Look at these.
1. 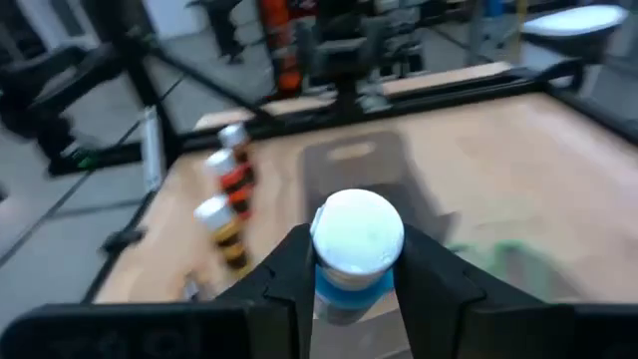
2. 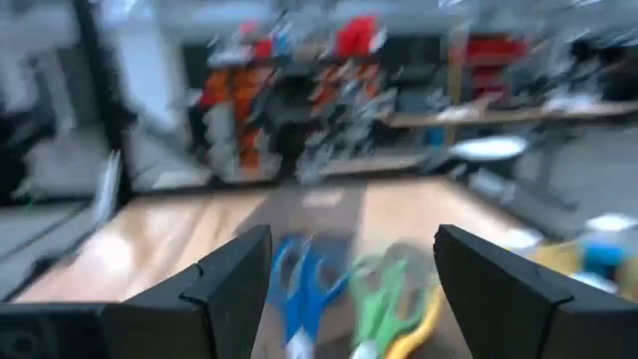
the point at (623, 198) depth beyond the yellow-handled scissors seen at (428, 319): 238.4 cm
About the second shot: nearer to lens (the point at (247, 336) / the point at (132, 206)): The point at (247, 336)
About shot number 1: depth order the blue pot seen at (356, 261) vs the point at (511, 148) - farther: The point at (511, 148)
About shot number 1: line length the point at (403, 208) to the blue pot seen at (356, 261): 35.2 cm
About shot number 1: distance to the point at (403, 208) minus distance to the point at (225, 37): -270.5 cm
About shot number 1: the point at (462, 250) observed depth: 35.7 cm
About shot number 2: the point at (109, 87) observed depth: 64.0 cm
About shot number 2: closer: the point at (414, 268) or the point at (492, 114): The point at (414, 268)
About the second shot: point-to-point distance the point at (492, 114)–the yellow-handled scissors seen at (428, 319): 245.7 cm
